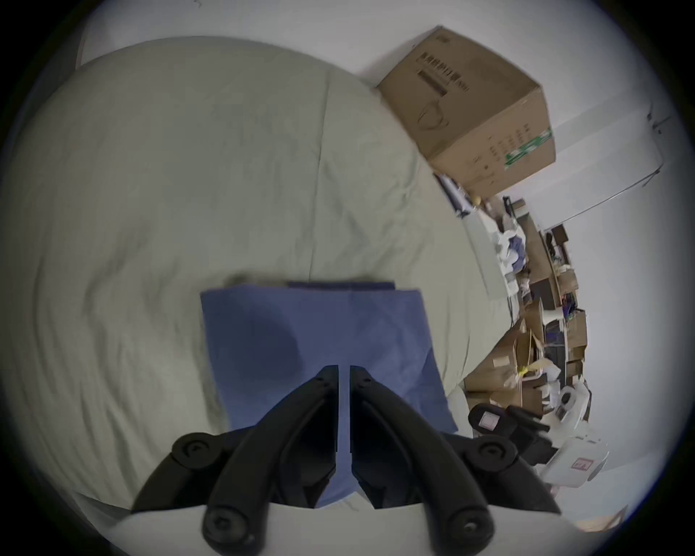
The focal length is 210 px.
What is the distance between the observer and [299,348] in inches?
6.07

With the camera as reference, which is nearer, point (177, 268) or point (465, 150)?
point (177, 268)

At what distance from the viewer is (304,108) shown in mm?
315

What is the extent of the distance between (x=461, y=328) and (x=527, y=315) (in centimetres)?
118.1

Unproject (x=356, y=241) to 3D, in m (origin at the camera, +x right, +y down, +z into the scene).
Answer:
(0.011, -0.049, 0.269)

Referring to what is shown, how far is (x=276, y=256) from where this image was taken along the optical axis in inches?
7.89

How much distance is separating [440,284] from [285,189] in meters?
0.31

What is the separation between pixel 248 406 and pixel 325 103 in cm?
56.6

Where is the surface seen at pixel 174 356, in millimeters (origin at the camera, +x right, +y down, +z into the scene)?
(-142, 63, 121)

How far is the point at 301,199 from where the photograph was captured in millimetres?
241

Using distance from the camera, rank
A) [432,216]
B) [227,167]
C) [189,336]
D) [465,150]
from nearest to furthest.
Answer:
[189,336] → [227,167] → [432,216] → [465,150]

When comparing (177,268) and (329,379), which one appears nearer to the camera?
(329,379)

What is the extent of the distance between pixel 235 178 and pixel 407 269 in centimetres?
27.3

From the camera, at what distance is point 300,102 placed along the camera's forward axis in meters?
0.32

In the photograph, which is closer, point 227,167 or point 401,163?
point 227,167

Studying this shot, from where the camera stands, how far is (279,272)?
0.20 meters

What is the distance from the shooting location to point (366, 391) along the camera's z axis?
75 mm

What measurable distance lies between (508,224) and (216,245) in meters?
1.12

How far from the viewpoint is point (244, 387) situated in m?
0.13

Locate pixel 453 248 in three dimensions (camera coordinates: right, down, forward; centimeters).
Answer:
(25.3, -7.3, 44.8)

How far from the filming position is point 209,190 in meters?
0.18

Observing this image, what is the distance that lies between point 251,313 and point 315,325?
0.05 meters

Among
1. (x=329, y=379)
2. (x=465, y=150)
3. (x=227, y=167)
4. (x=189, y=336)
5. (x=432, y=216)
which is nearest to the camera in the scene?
(x=329, y=379)
